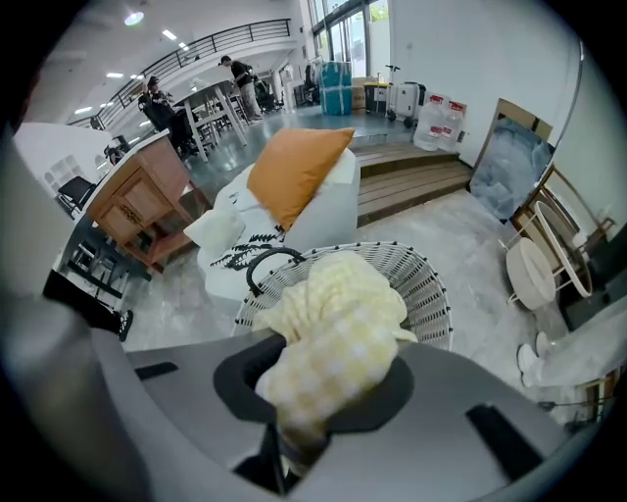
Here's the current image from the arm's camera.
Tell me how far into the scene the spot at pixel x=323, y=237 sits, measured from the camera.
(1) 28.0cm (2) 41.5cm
2
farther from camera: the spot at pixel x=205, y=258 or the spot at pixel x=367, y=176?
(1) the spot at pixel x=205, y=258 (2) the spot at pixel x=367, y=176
2
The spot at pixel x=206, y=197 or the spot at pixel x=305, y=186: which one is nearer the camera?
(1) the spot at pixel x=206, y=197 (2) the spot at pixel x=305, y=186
2
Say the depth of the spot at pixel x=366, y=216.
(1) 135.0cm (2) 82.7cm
2
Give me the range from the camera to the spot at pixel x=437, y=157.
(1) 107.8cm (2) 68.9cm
1
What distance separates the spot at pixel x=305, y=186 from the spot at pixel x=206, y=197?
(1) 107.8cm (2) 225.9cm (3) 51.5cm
1
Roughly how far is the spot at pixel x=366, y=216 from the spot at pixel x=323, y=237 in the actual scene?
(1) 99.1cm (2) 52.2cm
2
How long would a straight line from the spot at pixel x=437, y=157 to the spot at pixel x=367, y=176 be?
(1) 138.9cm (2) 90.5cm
2
